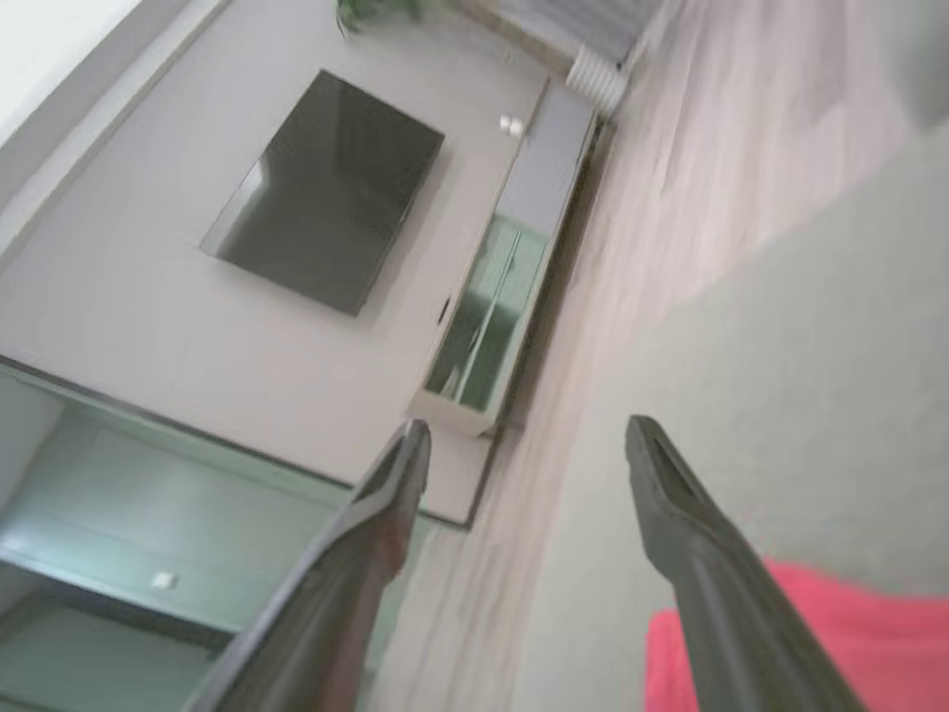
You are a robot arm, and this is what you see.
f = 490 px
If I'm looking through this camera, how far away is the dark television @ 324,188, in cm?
236.2
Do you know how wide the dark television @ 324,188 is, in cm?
72.4
